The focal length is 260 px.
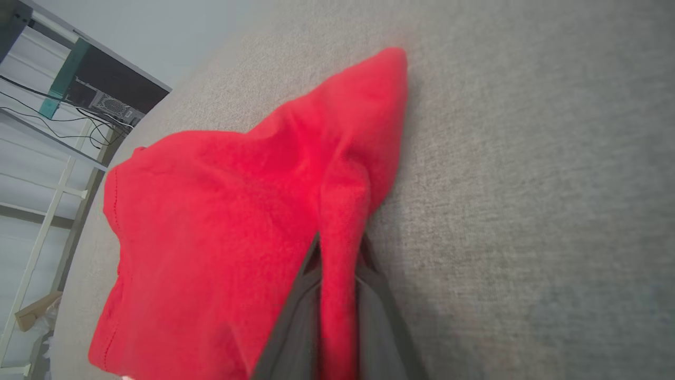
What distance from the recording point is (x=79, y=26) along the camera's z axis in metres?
0.62

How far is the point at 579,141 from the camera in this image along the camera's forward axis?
0.07 meters

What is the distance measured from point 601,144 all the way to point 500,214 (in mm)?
32

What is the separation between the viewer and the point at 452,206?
92 millimetres

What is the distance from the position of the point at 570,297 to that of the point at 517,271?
0.044 feet

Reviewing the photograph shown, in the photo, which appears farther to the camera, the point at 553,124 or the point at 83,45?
the point at 83,45

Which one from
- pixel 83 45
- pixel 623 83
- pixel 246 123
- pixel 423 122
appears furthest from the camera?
pixel 83 45

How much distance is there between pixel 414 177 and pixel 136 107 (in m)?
1.51

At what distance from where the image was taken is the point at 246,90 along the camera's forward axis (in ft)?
0.68

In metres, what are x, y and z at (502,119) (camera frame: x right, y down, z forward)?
(0.057, -0.032, 0.090)

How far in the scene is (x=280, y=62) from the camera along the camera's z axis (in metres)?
0.19

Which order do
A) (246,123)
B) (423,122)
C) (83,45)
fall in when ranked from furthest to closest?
(83,45), (246,123), (423,122)

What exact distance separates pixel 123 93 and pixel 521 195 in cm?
154.8

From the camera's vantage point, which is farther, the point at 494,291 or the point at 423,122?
the point at 423,122

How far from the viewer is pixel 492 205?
0.275 feet

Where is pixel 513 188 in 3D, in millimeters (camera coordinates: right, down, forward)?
(55, -7, 81)

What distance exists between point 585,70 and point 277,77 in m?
0.17

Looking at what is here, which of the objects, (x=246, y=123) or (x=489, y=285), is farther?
(x=246, y=123)

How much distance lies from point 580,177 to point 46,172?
2492 mm

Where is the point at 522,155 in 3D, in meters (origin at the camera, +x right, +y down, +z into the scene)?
(0.059, -0.018, 0.082)

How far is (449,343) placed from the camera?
3.17 inches

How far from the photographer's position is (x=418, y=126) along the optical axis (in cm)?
11.1

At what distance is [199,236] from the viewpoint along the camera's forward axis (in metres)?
0.13
